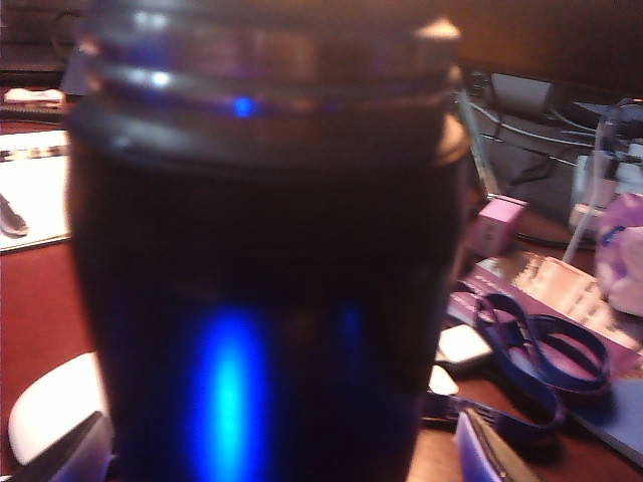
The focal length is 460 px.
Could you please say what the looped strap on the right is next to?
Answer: The strap is next to a small white object, to the right of the large dark cylinder.
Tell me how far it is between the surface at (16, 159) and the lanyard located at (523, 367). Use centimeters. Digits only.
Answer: 53.6
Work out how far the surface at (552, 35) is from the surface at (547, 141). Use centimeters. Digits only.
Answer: 37.8
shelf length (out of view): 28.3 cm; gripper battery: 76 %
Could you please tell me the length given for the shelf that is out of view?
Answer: 28.3 cm
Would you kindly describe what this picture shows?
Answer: A dark, shiny cylindrical object with a blue reflection fills the middle of a cluttered reddish desk, with a white rounded object to the left and a blue strap, a small pink box and cables to the right.
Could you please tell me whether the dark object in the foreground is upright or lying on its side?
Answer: It is standing upright.
